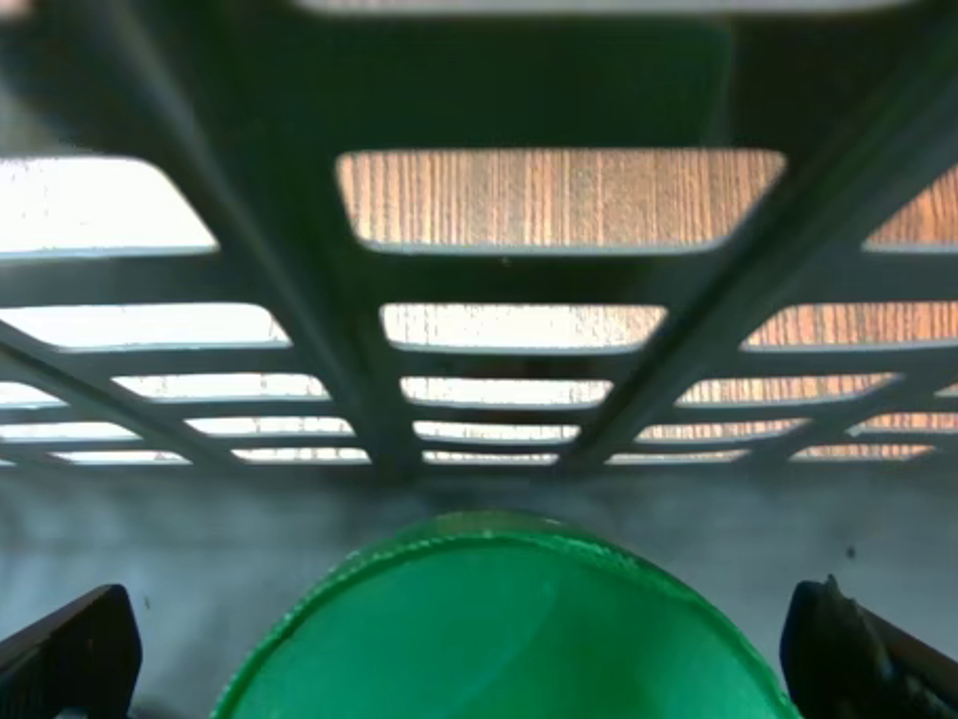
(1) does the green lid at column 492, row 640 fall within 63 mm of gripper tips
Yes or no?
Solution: yes
